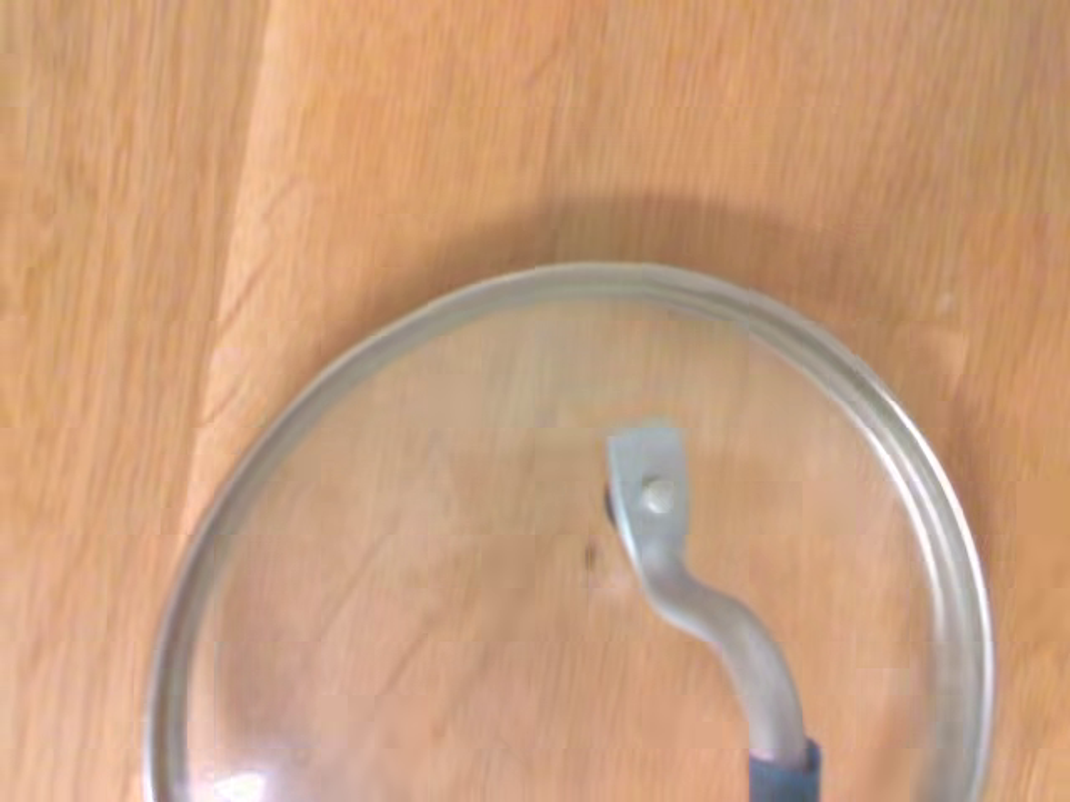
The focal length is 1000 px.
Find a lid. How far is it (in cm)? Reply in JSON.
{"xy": [413, 614], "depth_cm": 18.8}
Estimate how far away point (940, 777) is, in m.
0.232
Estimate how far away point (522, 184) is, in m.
0.186
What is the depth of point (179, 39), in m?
0.165
